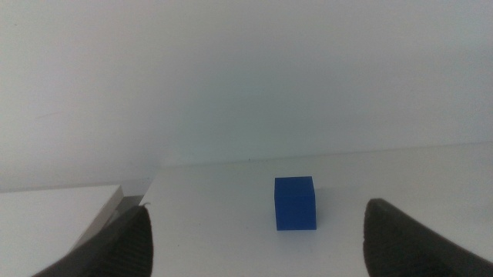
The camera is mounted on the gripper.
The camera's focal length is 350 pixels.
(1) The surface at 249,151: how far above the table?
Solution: 2.0 cm.
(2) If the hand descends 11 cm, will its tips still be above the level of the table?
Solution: Yes.
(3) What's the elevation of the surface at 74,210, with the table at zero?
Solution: 0.0 cm.
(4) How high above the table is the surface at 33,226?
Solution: 0.0 cm.
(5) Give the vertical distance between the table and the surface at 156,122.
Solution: 9.1 cm.
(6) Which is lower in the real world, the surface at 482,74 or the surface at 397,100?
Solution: The surface at 397,100.
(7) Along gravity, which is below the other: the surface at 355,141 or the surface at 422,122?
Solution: The surface at 355,141.
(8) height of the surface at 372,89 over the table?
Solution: 11.7 cm.
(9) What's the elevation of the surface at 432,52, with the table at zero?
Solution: 16.9 cm.
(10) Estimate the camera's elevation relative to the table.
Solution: 28.3 cm.
